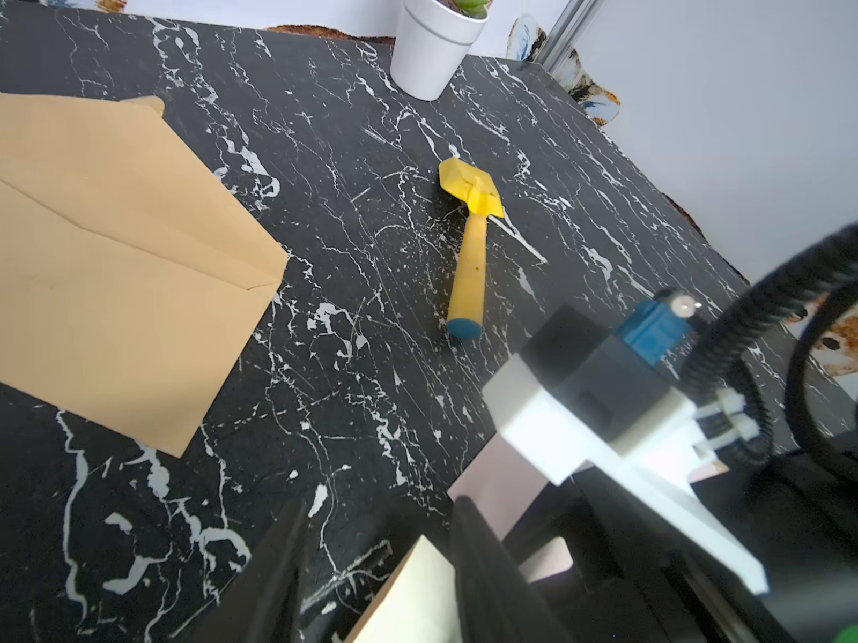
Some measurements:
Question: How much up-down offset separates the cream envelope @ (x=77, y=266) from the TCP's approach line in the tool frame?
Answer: The TCP, moving up or down in the tool frame to center on the cream envelope @ (x=77, y=266), needs to go 21 mm up.

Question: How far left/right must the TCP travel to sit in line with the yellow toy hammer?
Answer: The lateral shift required before the jaws line up with the yellow toy hammer is 73 mm to the right.

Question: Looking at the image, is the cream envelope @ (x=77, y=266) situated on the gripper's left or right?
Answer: Relative to the gripper, the cream envelope @ (x=77, y=266) is on the left.

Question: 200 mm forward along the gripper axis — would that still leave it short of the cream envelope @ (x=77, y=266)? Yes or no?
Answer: no

